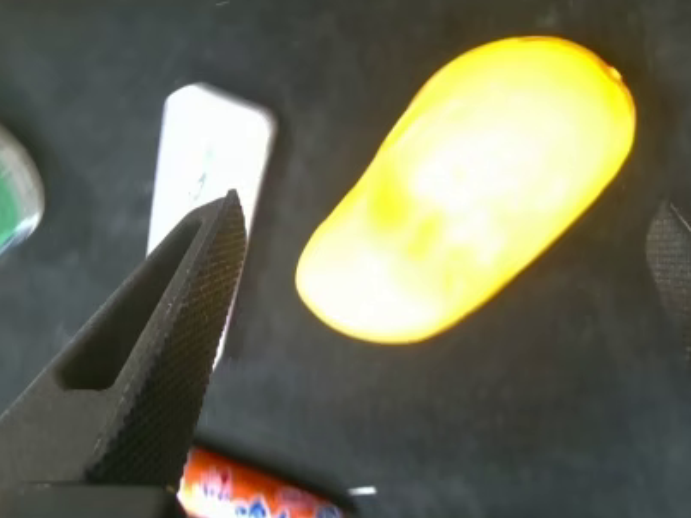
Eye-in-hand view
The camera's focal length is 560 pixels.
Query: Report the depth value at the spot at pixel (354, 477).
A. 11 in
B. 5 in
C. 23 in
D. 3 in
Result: A. 11 in
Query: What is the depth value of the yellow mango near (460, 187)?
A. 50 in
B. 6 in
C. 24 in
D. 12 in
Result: B. 6 in
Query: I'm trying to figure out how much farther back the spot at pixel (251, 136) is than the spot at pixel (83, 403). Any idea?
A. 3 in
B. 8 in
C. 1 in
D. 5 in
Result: D. 5 in
